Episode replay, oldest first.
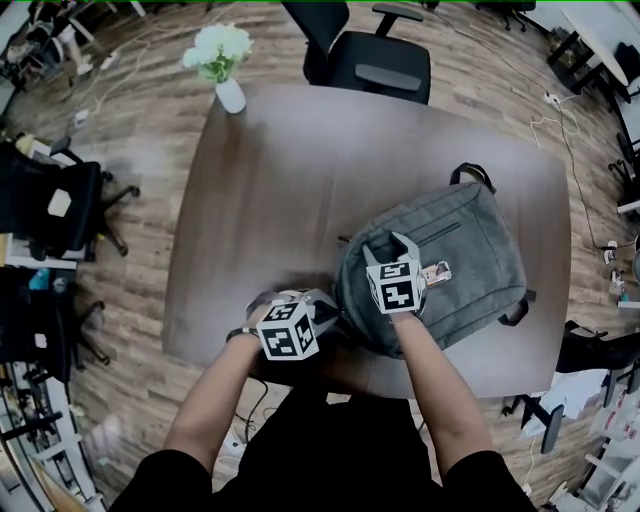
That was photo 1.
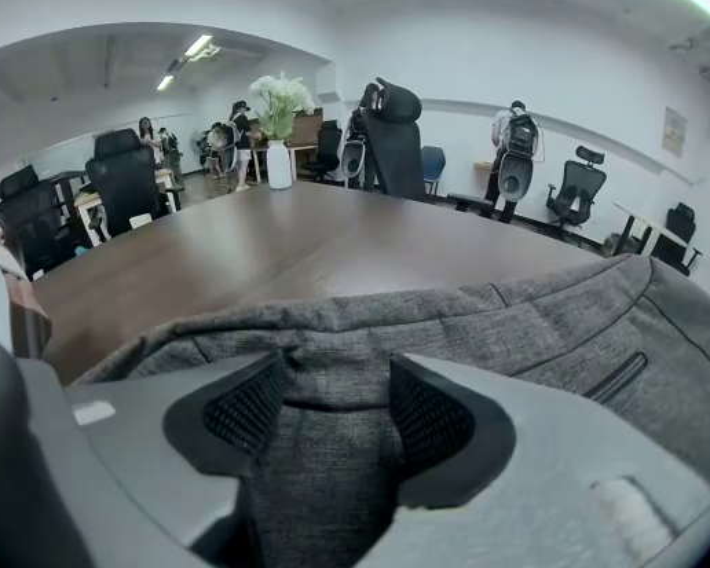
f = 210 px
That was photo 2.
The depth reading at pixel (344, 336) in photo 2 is 11.5cm.
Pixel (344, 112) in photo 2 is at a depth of 269.4cm.
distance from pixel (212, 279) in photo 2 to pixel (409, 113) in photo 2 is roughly 101.7cm
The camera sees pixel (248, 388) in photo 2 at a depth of 7.1cm.
